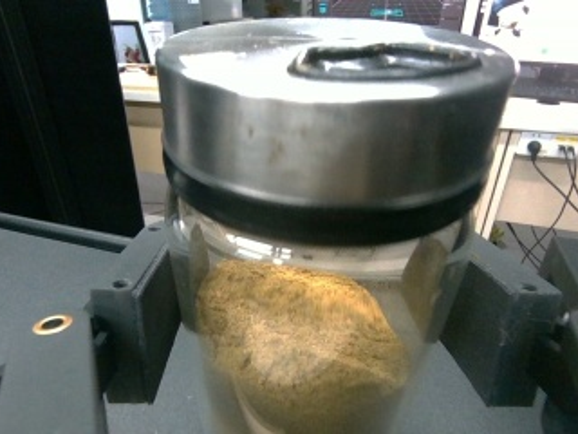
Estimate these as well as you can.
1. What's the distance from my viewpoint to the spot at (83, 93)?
I'd estimate 115.6 cm.
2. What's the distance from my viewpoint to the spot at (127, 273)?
I'd estimate 7.4 cm.
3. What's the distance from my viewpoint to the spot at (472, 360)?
I'd estimate 8.7 cm.
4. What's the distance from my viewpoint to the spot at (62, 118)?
I'd estimate 121.4 cm.
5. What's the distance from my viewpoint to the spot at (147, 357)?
I'd estimate 7.4 cm.
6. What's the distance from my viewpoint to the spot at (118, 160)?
I'd estimate 124.9 cm.
